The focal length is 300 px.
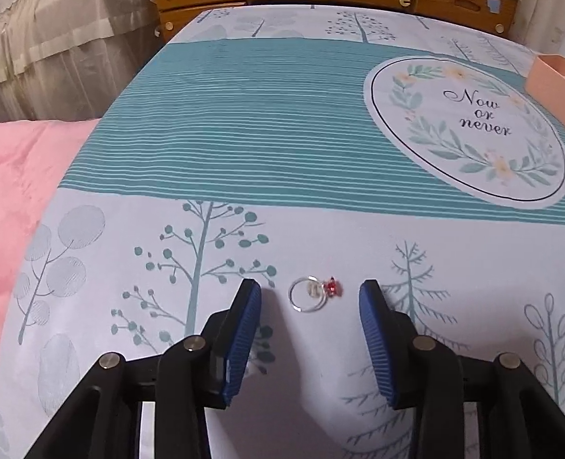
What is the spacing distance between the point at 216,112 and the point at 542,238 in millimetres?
257

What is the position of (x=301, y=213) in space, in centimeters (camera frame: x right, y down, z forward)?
(1.0, -0.9, 16.3)

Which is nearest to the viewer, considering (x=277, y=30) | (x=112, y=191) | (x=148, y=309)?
(x=148, y=309)

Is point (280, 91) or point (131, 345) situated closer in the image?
point (131, 345)

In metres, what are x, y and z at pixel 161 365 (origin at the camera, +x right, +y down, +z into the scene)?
(-0.033, 0.037, 0.070)

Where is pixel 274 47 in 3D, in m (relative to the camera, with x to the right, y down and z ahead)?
(-0.013, -0.196, 0.279)

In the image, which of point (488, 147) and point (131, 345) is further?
point (488, 147)

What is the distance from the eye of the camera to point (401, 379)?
0.07 meters

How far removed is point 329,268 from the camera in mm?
144

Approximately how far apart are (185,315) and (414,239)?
123mm

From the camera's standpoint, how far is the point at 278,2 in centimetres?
82.2

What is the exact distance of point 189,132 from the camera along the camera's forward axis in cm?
20.9

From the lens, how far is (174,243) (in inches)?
6.16

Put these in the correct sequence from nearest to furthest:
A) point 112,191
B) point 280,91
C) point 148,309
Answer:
point 148,309 < point 112,191 < point 280,91

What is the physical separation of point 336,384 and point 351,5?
1070mm

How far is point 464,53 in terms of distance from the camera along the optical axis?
275mm

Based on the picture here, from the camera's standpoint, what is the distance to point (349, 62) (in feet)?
0.83

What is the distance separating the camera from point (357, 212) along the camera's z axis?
0.526ft

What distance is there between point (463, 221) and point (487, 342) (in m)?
0.07

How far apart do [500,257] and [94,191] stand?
268 mm

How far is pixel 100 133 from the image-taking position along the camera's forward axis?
0.23m

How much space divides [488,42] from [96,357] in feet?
1.91

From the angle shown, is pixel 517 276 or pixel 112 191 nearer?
pixel 517 276
